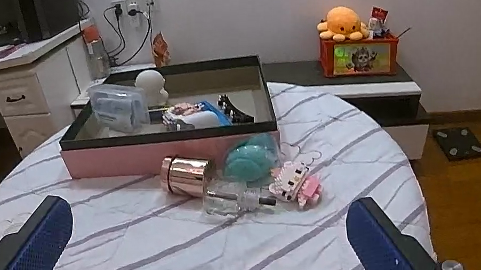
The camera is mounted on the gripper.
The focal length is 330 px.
Query: If the rose-gold cylinder at (x=182, y=176) and the orange plush swapped places, which one would move leftward in the picture, the orange plush or the rose-gold cylinder at (x=182, y=176)?
Result: the orange plush
Query: Is the arm less likely to bump nearby things while moving the rose-gold cylinder at (x=182, y=176) than while moving the orange plush?
Result: yes
Query: Which item needs a wide doorway for the arm to carry it through, the rose-gold cylinder at (x=182, y=176) or the orange plush?
Result: the orange plush
Query: If a scanner moves across this frame right to left, which of the rose-gold cylinder at (x=182, y=176) or the orange plush gets scanned earlier?
Result: the orange plush
Query: With y measured upward from the image's bottom edge, is the y of the rose-gold cylinder at (x=182, y=176) less than the y of the orange plush?
Result: yes
Query: A robot must accept the correct claim about distance to the camera. Which does it accept: the orange plush is nearer or the rose-gold cylinder at (x=182, y=176) is nearer?
Result: the rose-gold cylinder is nearer
